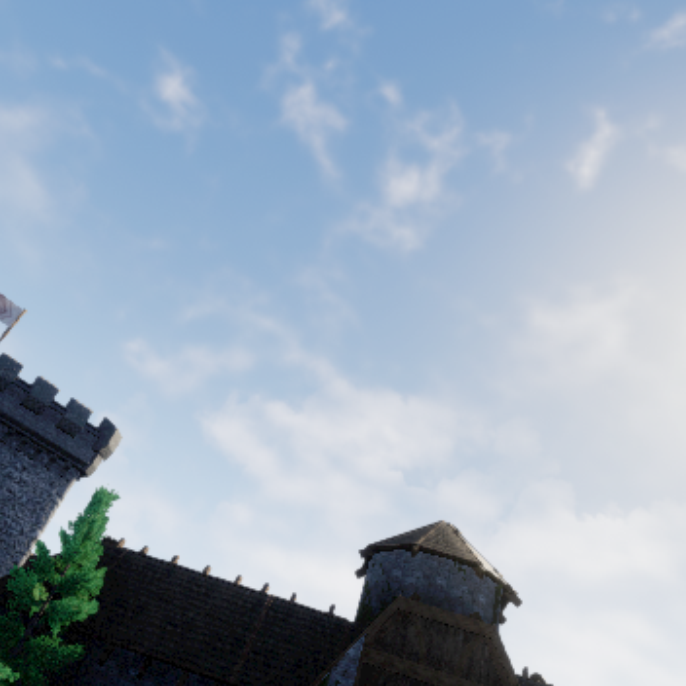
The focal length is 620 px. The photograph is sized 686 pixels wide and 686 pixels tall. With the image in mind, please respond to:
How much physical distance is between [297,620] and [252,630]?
165 centimetres

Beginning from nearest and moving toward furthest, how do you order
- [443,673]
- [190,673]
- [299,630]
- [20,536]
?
[443,673]
[190,673]
[299,630]
[20,536]

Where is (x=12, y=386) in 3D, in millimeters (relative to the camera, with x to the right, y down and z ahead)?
(-19794, 2327, 39015)

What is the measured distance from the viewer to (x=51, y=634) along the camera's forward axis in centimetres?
2178

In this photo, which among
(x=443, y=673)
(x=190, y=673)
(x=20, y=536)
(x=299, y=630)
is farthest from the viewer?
(x=20, y=536)

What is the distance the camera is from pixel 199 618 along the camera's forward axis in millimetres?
23602

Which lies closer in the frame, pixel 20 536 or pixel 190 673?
pixel 190 673

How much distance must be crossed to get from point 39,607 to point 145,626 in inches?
143

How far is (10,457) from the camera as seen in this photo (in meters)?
38.7

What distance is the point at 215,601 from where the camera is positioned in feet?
80.1

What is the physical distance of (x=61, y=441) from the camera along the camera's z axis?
1588 inches

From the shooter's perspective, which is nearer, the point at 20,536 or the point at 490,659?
the point at 490,659

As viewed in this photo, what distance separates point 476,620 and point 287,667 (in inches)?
262

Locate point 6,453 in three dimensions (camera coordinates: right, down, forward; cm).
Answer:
(-1962, 611, 3858)

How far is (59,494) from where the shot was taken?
4015cm

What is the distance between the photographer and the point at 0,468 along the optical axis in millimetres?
38200

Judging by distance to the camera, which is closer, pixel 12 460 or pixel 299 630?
pixel 299 630

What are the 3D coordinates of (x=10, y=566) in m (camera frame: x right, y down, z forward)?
(-18.44, 12.06, 37.65)

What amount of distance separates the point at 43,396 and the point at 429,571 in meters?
26.8

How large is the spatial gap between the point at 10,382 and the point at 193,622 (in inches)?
875

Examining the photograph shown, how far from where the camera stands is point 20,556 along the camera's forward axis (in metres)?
38.1

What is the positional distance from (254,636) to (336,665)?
4.75 m

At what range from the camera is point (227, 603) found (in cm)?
2443
